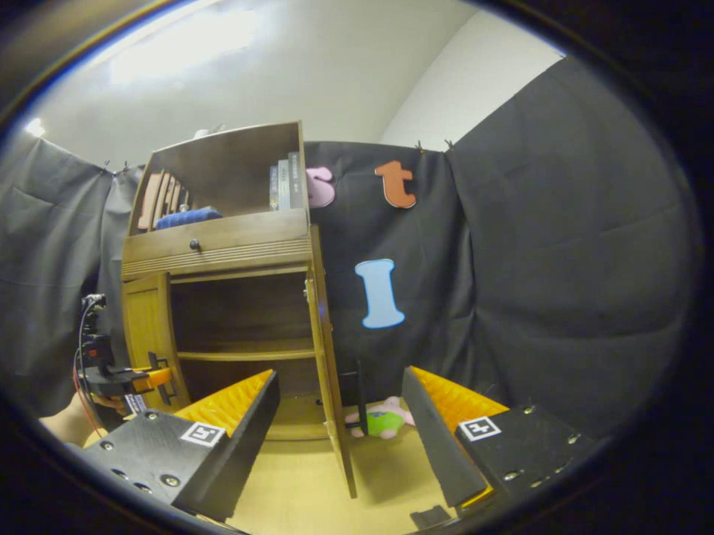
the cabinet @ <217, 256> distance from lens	48.0 cm
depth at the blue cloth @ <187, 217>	50.5 cm
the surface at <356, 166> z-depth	104.3 cm
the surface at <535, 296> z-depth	69.9 cm
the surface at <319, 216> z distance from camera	95.1 cm
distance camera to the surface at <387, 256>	97.3 cm
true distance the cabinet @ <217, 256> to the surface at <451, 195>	108.4 cm
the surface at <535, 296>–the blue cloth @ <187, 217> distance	116.1 cm
